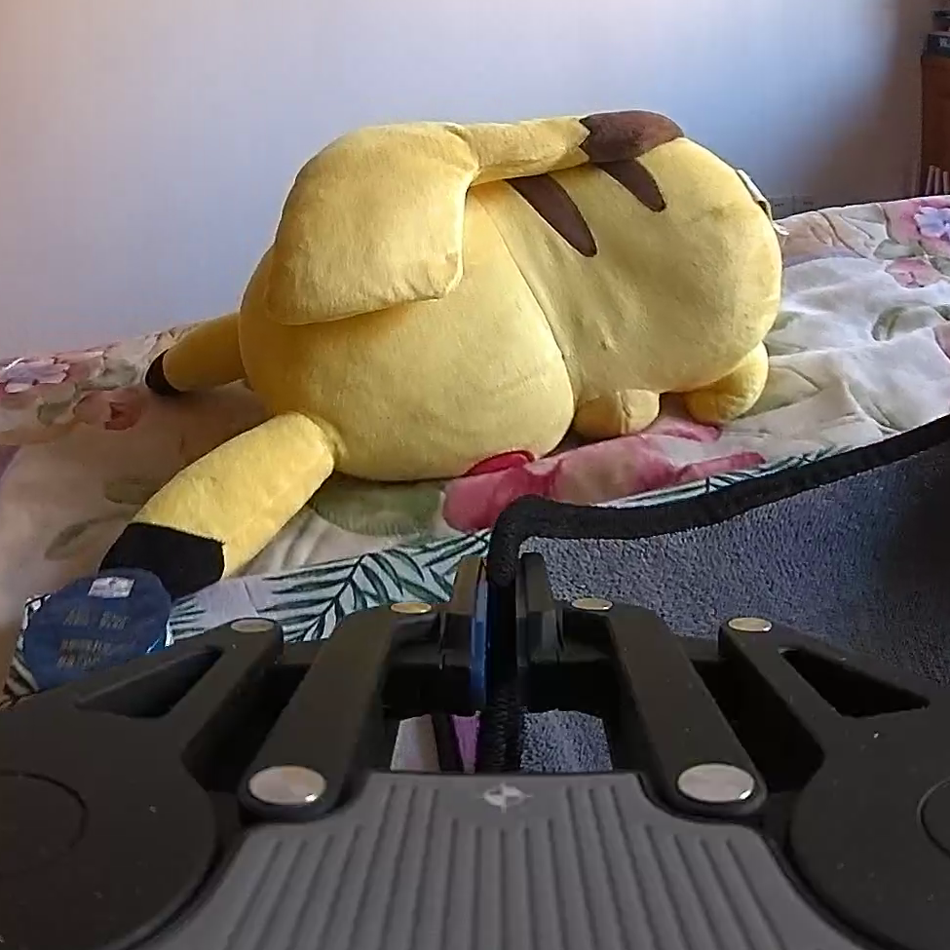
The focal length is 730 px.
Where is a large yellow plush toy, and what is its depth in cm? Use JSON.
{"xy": [459, 298], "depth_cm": 42.4}
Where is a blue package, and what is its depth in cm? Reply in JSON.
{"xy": [107, 620], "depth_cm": 24.4}
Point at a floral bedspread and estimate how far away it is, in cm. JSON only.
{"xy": [914, 307], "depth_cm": 63.1}
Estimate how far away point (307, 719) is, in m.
0.07
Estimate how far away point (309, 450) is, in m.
0.40
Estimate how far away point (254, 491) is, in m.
0.38
